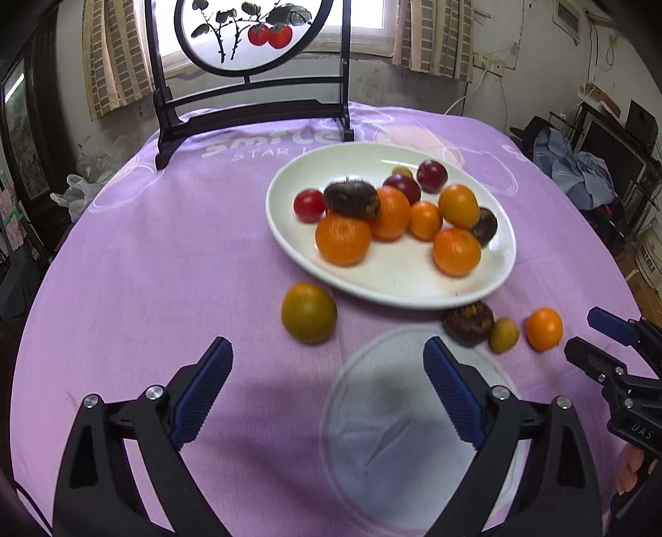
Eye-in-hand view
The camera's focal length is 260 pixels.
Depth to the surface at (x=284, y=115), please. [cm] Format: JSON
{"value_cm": 39.5}

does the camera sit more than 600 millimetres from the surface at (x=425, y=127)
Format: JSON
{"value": false}

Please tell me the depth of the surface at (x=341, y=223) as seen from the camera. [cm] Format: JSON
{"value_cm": 19.2}

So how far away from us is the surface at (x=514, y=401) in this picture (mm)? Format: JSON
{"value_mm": 59}

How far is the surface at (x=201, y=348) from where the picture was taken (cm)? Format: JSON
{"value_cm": 16.9}

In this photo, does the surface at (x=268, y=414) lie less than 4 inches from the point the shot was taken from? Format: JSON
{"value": false}

